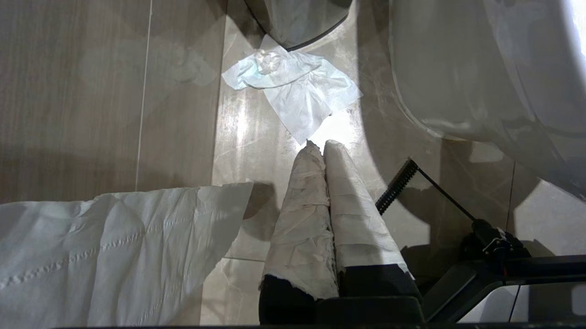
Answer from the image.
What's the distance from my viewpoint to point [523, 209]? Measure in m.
0.587
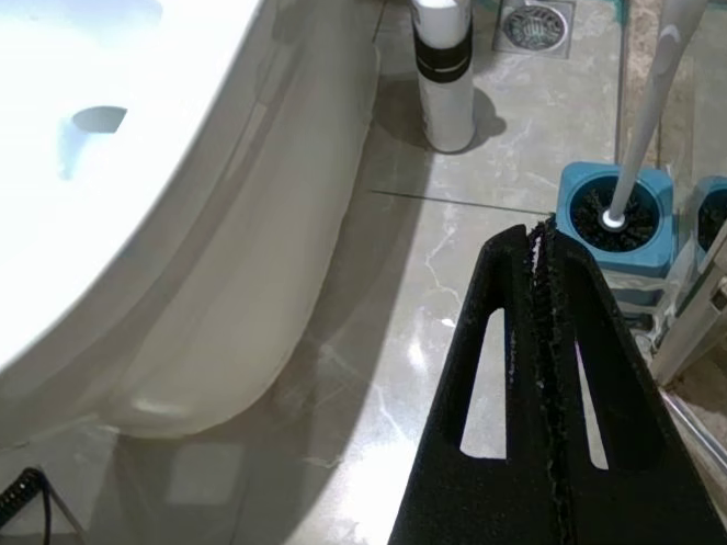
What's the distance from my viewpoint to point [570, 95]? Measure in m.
0.844
